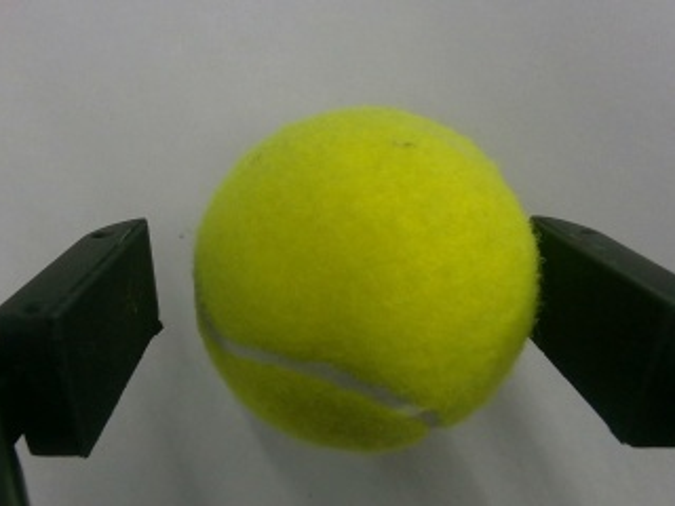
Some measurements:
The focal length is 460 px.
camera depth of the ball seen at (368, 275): 6.5 centimetres
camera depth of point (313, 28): 13.5 centimetres
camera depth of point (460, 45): 13.6 centimetres
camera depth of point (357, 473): 12.4 centimetres
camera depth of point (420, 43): 13.6 centimetres
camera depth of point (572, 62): 13.7 centimetres
